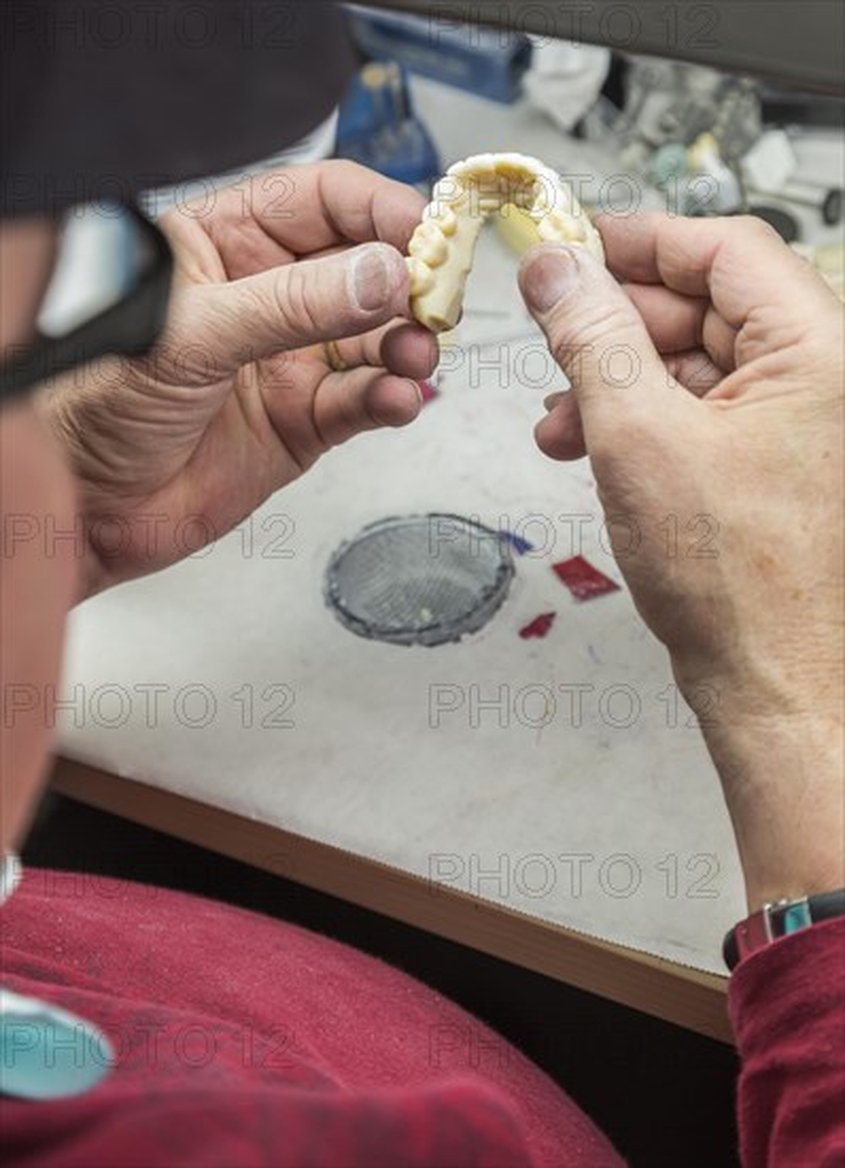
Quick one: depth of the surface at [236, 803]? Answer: It's about 28.7in away.
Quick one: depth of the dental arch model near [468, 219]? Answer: It's about 27.7in away.
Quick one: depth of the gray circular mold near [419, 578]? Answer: It's about 31.3in away.
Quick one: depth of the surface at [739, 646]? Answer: It's about 23.4in away.
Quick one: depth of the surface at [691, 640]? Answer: It's about 23.8in away.
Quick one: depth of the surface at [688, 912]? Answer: It's about 26.7in away.
